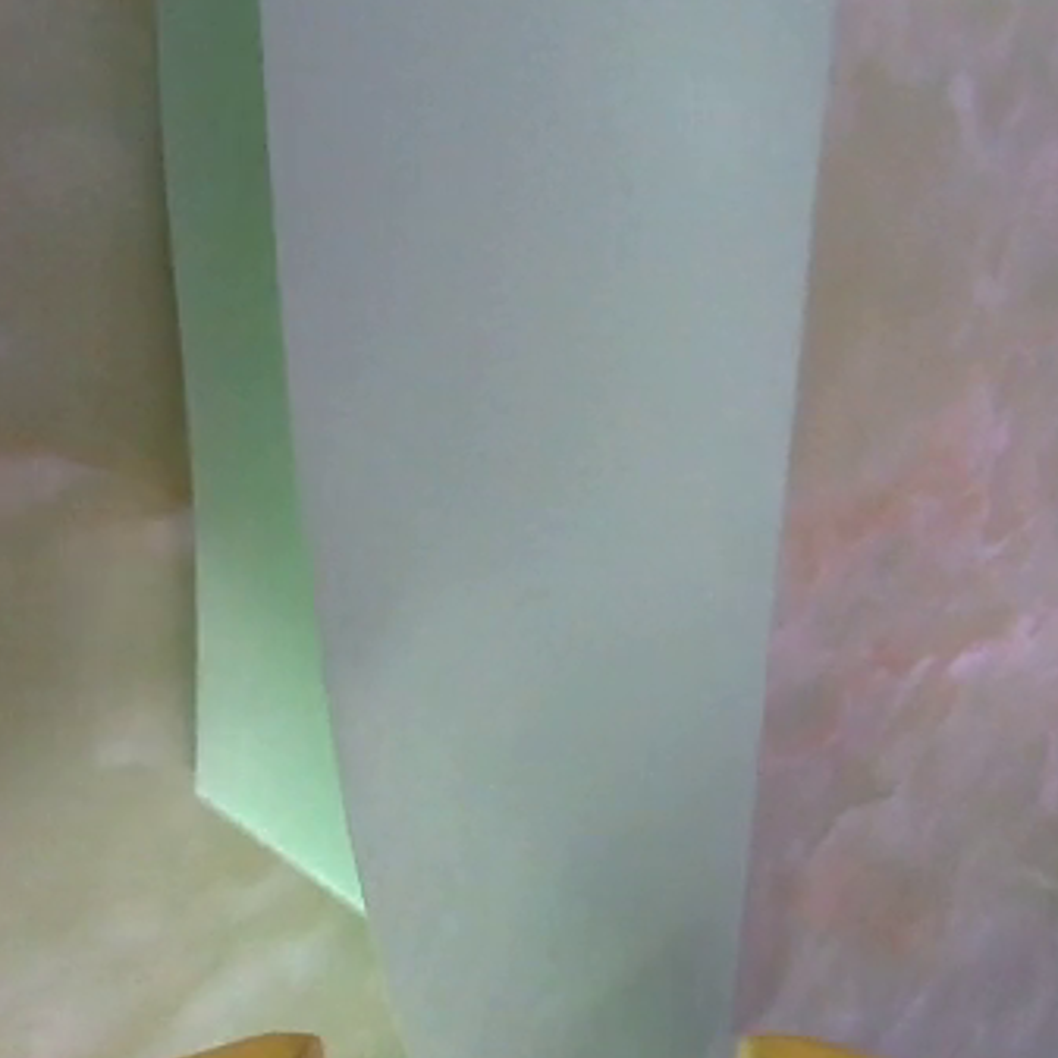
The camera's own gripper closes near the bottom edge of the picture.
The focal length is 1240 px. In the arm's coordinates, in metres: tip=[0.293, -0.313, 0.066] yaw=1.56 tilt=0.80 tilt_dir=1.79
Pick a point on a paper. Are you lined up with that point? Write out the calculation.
Paper: pixel (547, 92)
Spot straight below the gripper: (182, 795)
Offset right in the picture ≈ 0.047 m
Offset up in the picture ≈ 0.071 m
Picture right, in the arm's axes = (cos(yaw), sin(yaw)) = (cos(1.56), sin(1.56)) = (0.011, 1.000)
Picture up, in the arm's axes = (-sin(yaw), cos(yaw)) = (-1.000, 0.011)
Move = offset right × picture right + offset up × picture up = 0.047 × (0.011, 1.000) + 0.071 × (-1.000, 0.011) = (-0.070, 0.048) m
New position = tip + move = (0.293, -0.313) + (-0.070, 0.048) = (0.223, -0.265) m
Distance to move = √((-0.070)² + 0.048²) = 0.085 m
Lined up (within 0.02 m)? 0.085 ≥ 0.02, so no
